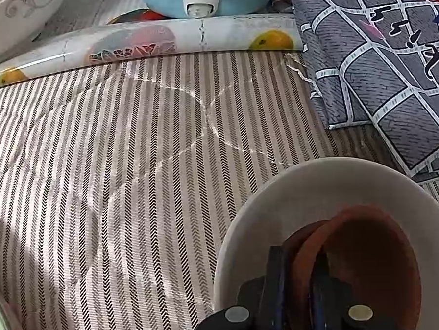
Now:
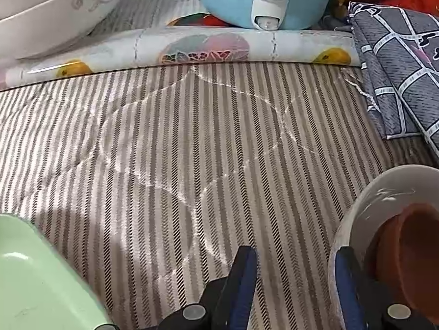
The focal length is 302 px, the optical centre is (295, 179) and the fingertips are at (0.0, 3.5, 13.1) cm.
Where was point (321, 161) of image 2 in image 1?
[246, 158]
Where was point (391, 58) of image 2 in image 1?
[330, 34]
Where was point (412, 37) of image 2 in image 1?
[362, 11]
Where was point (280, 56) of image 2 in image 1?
[211, 45]
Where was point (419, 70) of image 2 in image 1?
[363, 45]
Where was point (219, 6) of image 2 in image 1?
out of view
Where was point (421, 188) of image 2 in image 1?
[351, 184]
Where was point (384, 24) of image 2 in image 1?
out of view
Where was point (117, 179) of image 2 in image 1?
[36, 186]
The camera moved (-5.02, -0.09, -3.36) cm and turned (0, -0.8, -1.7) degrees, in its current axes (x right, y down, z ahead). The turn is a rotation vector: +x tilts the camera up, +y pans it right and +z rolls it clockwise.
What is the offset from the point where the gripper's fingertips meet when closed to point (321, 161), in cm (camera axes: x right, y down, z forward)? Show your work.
Same point in image 1: (246, 158)
Lens distortion: small
Without the rotation = (246, 158) rotated by (0, 0.8, 1.7) degrees = (251, 157)
Disparity in x = 251 - 321 = -70 px
Pixels from centre = 251 - 295 = -44 px
Depth = (focal length * move right - pixels from centre * move ahead) / disparity = (302 * (-5.02) - (-44) * (-3.36)) / (-70) = (-1516.04 - 147.84) / (-70) = -1663.88 / (-70) = 23.8 cm
Right of the camera = (x - centre x) * depth / focal length = (321 - 295) * 23.8 / 302 = 2.0 cm
Down from the camera = (y - centre y) * depth / focal length = (161 - 179) * 23.8 / 302 = -1.4 cm
Offset = (right, down, depth) - fingertips = (2.0, -1.4, 23.8) - (0.0, 3.5, 13.1) = (2.0, -4.9, 10.7) cm
Is that point where the fingertips would close? no
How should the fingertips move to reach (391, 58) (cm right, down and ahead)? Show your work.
Same point in image 1: (330, 34)
Lens distortion: too large to triangulate
Depth ≈ 23.3 cm
Right of the camera ≈ 8.1 cm
Down from the camera ≈ -10.3 cm
Offset = (right, down, depth) - fingertips = (8.1, -10.3, 23.3) - (0.0, 3.5, 13.1) = (8.1, -13.8, 10.2) cm
Is that point where the fingertips would close? no
